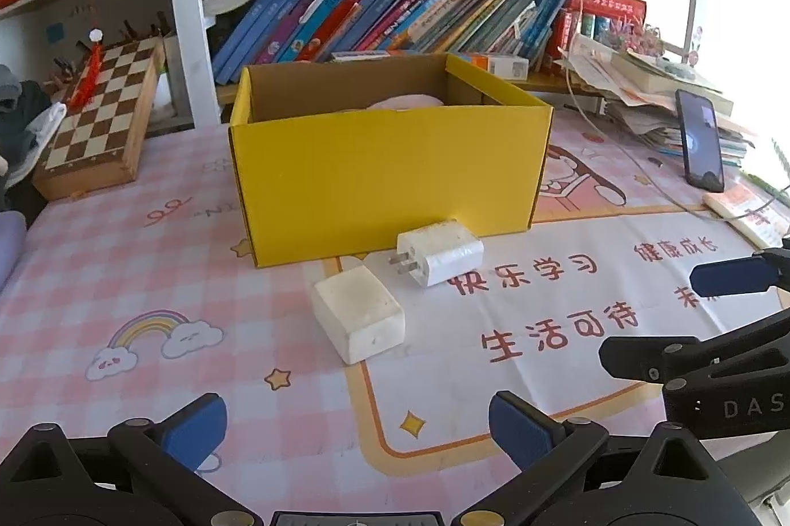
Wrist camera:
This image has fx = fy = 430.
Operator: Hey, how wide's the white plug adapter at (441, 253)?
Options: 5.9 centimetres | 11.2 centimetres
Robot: 5.9 centimetres
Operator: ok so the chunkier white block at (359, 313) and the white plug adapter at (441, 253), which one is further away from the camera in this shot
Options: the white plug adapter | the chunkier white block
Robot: the white plug adapter
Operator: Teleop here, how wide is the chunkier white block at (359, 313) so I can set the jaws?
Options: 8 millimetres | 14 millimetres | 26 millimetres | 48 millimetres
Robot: 48 millimetres
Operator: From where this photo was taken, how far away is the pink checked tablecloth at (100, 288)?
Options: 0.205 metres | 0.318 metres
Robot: 0.318 metres
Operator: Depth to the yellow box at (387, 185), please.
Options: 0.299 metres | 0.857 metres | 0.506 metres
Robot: 0.299 metres
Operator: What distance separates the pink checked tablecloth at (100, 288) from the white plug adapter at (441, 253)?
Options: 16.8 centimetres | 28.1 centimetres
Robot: 28.1 centimetres
